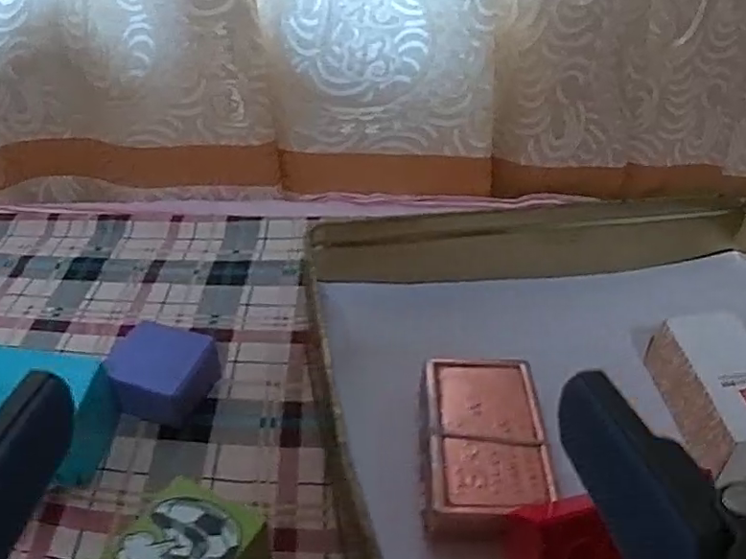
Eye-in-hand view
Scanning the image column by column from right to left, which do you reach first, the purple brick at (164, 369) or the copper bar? The copper bar.
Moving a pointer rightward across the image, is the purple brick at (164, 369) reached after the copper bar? No.
